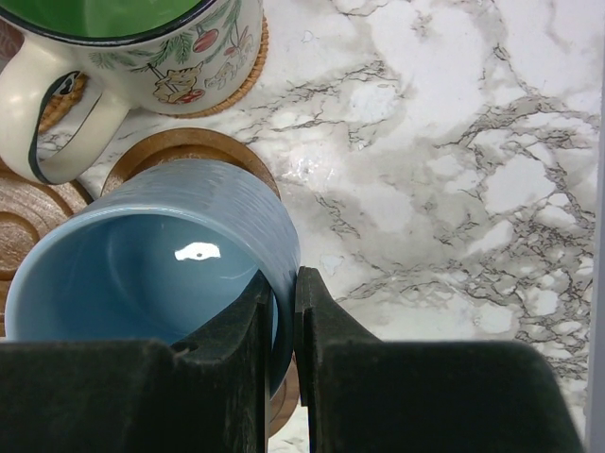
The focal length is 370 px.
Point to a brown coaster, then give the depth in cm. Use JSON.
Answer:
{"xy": [171, 145], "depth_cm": 22.1}

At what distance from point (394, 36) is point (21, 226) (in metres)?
0.260

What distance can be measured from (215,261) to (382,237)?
126 millimetres

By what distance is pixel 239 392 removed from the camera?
65mm

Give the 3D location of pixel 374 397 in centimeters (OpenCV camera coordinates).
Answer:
(0.6, 1.5, 3.3)

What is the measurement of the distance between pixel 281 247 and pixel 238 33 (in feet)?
0.297

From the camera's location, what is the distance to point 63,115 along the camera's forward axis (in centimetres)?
21.7

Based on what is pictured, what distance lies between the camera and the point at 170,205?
10.9cm

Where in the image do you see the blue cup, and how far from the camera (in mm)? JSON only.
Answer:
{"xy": [143, 265], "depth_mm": 172}

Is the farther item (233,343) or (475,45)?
(475,45)

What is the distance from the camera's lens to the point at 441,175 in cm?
26.2

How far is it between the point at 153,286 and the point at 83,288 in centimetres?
3.3

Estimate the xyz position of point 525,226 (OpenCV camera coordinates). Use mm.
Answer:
(166, -1, 278)

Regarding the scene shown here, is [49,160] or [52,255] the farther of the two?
[49,160]

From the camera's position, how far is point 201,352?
69 mm

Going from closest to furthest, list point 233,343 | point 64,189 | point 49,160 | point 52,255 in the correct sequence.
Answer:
point 233,343 < point 52,255 < point 49,160 < point 64,189

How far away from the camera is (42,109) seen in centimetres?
12.9

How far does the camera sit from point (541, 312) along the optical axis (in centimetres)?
29.0

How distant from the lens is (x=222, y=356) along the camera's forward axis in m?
0.065
